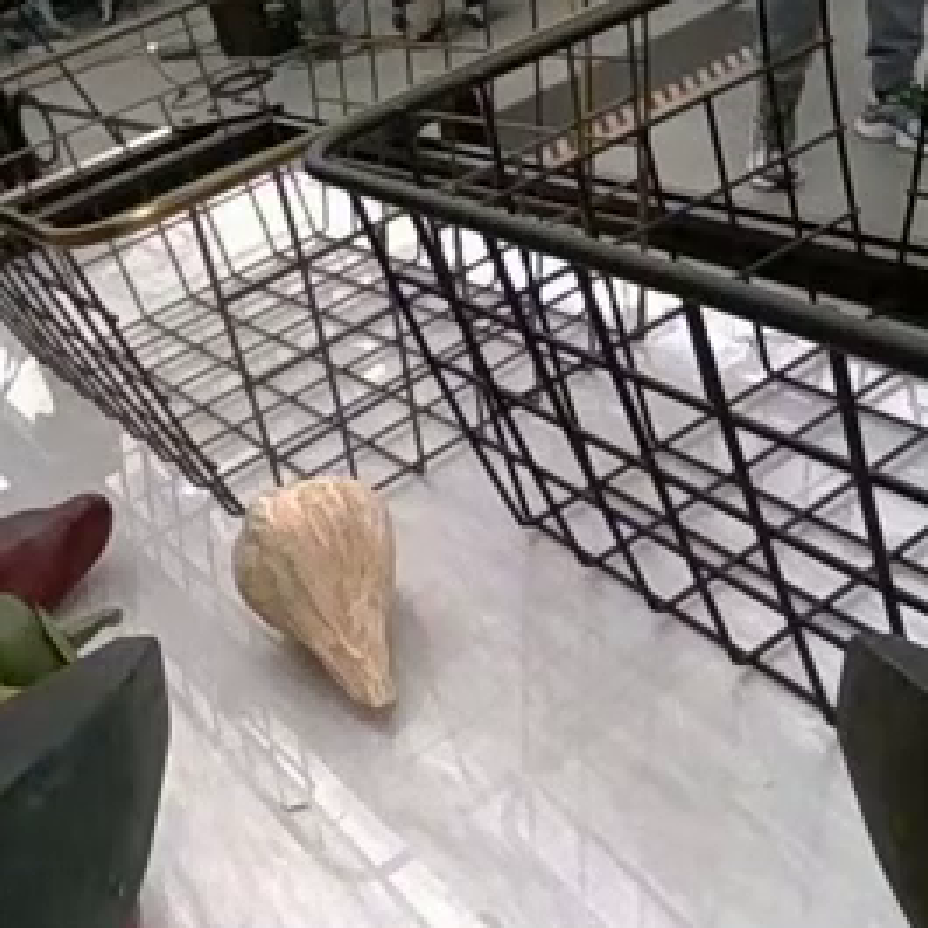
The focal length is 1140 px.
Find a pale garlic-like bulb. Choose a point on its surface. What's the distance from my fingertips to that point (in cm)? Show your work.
Where the fingertips would meet: pixel (501, 688), depth ≈ 10.9 cm
Pale garlic-like bulb: pixel (320, 586), depth ≈ 30.7 cm
Forward = object depth - fingertip depth = 30.7 - 10.9 = 19.8 cm
Right of the fingertips ≈ -3.0 cm
Down from the fingertips ≈ 0.6 cm
Straight-line distance = √(forward² + right² + down²) = √(19.8² + (-3.0)² + 0.6²) = 20.0 cm
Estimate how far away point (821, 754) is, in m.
0.25
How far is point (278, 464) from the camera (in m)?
0.40
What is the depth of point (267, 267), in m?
0.58
